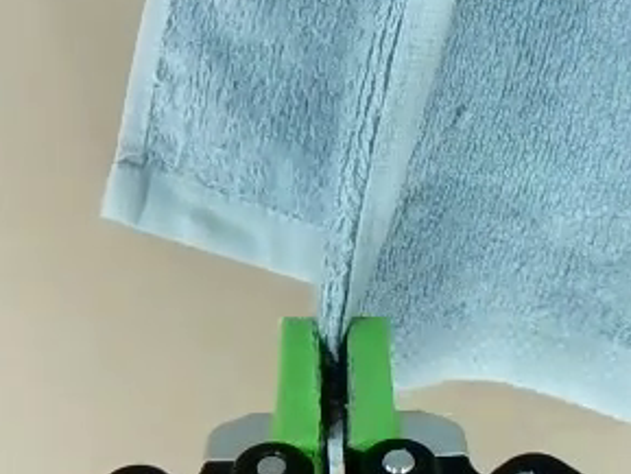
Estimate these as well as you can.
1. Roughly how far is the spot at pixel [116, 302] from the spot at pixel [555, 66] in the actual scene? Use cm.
They're about 13.8 cm apart.
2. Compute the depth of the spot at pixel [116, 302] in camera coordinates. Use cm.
Roughly 22.7 cm.
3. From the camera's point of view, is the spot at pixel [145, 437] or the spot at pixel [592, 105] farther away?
The more distant is the spot at pixel [145, 437].
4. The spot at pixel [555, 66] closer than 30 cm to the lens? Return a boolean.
true
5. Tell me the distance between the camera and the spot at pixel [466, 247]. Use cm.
It's 19.7 cm away.
